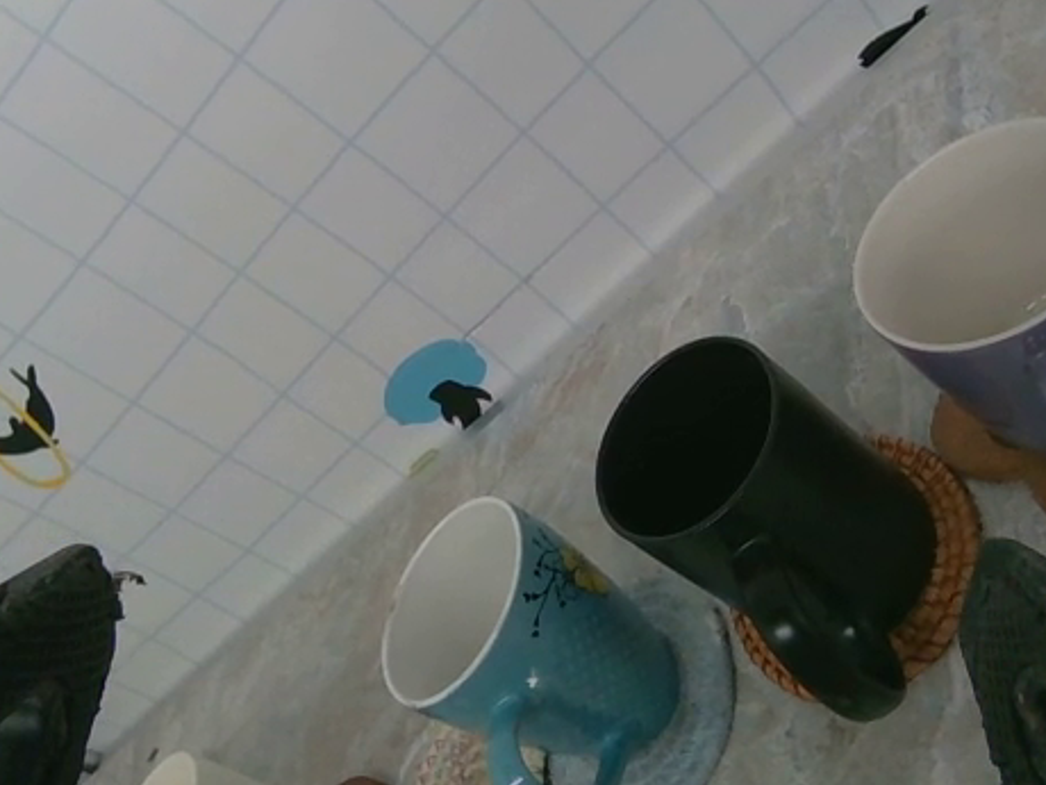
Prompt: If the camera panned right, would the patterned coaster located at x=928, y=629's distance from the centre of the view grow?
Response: no

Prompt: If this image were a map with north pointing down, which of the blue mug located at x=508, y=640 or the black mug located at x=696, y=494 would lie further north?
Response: the blue mug

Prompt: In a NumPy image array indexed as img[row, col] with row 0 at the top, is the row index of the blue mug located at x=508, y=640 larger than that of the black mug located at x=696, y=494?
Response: yes

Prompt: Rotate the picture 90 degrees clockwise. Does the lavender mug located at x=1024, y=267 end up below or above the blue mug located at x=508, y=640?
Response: below

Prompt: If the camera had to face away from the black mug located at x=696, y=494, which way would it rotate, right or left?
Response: left

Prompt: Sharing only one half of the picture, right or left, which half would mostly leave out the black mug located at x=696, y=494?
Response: left

